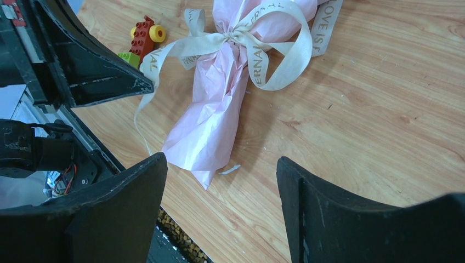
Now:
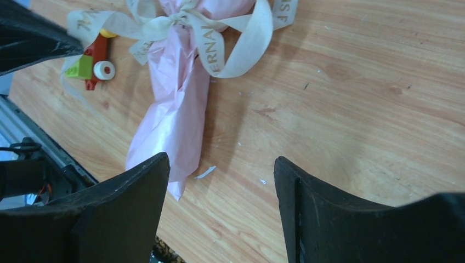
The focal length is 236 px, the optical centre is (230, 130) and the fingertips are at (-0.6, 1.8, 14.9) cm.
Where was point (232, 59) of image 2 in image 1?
[274, 76]
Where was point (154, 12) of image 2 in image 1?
[206, 28]
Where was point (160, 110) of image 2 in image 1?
[206, 109]
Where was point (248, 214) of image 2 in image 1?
[265, 210]
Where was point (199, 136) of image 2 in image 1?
[234, 136]
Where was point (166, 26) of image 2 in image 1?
[220, 41]
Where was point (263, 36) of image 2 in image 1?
[301, 61]
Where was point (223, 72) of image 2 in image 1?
[266, 85]
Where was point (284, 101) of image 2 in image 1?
[309, 117]
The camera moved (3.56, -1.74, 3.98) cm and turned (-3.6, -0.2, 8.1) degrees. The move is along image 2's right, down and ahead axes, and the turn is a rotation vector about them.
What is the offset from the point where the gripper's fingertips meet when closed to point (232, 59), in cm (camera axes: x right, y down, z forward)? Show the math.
In image 1: (274, 76)
Lens distortion: small
Without the rotation = (274, 76) rotated by (3.6, 0.2, -8.1) degrees = (266, 54)
Disparity in x = 266 − 232 = 34 px
Pixels from centre = 266 − 230 = 36 px
Depth = (focal length × move right − pixels from centre × move ahead) ÷ disparity = (236 × 3.56 − 36 × 3.98) ÷ 34 = (840.16 − 143.28) ÷ 34 = 696.88 ÷ 34 = 20.5 cm
Right of the camera = (x − centre x) × depth ÷ focal length = (232 − 230) × 20.5 ÷ 236 = 0.2 cm
Down from the camera = (y − centre y) × depth ÷ focal length = (59 − 130) × 20.5 ÷ 236 = -6.2 cm
Offset = (right, down, depth) − fingertips = (0.2, -6.2, 20.5) − (-0.6, 1.8, 14.9) = (0.8, -8.0, 5.6) cm
Would closing now pinch that exact spot? no
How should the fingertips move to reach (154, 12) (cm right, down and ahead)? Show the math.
In image 1: (206, 28)
Lens distortion: small
Without the rotation = (206, 28) rotated by (3.6, 0.2, -8.1) degrees = (191, 15)
Disparity in x = 191 − 154 = 37 px
Pixels from centre = 191 − 230 = -39 px
Depth = (focal length × move right − pixels from centre × move ahead) ÷ disparity = (236 × 3.56 − (-39) × 3.98) ÷ 37 = (840.16 − (-155.22)) ÷ 37 = 995.38 ÷ 37 = 26.9 cm
Right of the camera = (x − centre x) × depth ÷ focal length = (154 − 230) × 26.9 ÷ 236 = -8.7 cm
Down from the camera = (y − centre y) × depth ÷ focal length = (12 − 130) × 26.9 ÷ 236 = -13.4 cm
Offset = (right, down, depth) − fingertips = (-8.7, -13.4, 26.9) − (-0.6, 1.8, 14.9) = (-8.1, -15.2, 12.0) cm
Would closing now pinch that exact spot? no
